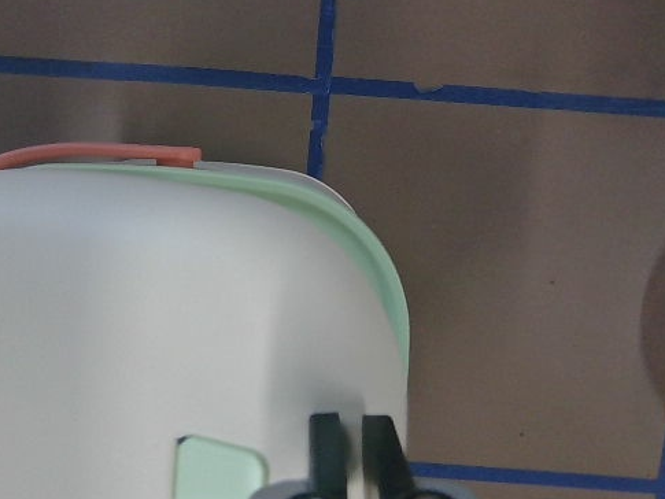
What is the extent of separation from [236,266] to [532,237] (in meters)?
0.261

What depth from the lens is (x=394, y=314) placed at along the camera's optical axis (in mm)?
239

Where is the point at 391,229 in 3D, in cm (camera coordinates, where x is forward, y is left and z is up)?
(38.9, -3.6, 1.2)

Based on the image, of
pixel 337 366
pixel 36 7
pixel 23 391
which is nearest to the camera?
pixel 337 366

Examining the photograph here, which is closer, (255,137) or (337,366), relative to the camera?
(337,366)

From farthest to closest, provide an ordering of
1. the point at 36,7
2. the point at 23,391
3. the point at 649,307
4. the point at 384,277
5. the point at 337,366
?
the point at 649,307
the point at 36,7
the point at 384,277
the point at 23,391
the point at 337,366

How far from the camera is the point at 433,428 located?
1.359 feet

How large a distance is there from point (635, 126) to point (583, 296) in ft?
0.351

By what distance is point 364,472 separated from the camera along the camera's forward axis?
16.1 centimetres

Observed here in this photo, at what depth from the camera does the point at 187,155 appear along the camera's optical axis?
27.4 centimetres

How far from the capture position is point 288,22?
0.367 metres

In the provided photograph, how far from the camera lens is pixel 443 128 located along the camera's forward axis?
0.379 meters

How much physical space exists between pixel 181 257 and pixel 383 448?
80mm

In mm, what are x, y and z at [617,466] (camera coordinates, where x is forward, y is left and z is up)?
(422, -184, -140)

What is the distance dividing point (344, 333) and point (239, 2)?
25.4cm

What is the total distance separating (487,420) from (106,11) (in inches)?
13.56

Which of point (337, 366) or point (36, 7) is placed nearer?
point (337, 366)

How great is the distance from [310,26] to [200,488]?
0.893 feet

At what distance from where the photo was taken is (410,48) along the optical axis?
370 millimetres

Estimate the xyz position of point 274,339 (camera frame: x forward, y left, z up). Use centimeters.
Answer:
(17.5, 1.6, -2.5)

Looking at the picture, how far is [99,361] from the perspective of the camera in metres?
0.192

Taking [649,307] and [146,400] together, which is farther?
[649,307]

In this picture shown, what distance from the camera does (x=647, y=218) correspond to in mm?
391
